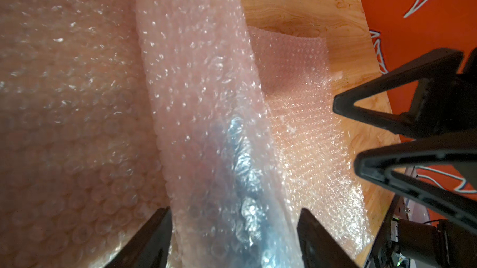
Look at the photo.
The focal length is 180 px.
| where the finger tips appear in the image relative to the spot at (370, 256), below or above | above |
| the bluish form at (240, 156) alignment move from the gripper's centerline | right by 0.3 cm / up by 1.8 cm |
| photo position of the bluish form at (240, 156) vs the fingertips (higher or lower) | higher |
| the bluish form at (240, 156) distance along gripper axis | 2.5 cm |
